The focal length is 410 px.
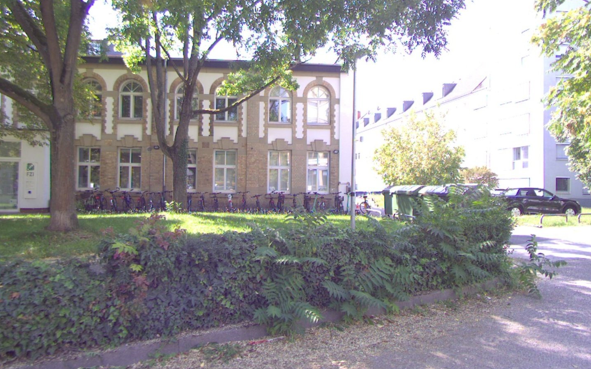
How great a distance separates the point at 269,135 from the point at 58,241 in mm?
15011

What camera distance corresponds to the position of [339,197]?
20.3 meters

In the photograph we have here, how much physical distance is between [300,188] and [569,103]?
1243cm

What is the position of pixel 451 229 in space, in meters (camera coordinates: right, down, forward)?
(2.07, 0.57, 5.57)

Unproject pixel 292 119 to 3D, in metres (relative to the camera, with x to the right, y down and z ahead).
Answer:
(-0.17, -3.38, 21.91)

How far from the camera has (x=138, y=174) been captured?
2096 cm

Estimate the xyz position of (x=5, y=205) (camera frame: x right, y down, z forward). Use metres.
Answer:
(-13.40, 0.96, 18.12)

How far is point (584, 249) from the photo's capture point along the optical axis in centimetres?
978

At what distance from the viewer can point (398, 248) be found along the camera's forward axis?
17.5 ft

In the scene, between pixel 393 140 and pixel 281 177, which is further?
pixel 393 140

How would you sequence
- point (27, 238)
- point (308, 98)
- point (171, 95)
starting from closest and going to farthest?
point (27, 238)
point (171, 95)
point (308, 98)

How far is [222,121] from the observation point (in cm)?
2139

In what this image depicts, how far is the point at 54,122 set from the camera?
8.19 m

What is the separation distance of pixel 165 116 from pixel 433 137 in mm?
24005

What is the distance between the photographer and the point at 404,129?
38500 millimetres

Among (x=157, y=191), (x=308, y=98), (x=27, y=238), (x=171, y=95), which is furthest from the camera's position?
(x=308, y=98)

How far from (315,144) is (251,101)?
4.10 m

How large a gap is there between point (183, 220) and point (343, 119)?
40.9 feet

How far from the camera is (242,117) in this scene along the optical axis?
2157 centimetres

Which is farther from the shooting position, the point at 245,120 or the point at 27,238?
the point at 245,120

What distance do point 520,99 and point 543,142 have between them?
620 cm

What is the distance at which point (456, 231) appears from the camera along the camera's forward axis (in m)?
5.67

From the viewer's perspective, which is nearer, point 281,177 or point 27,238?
point 27,238
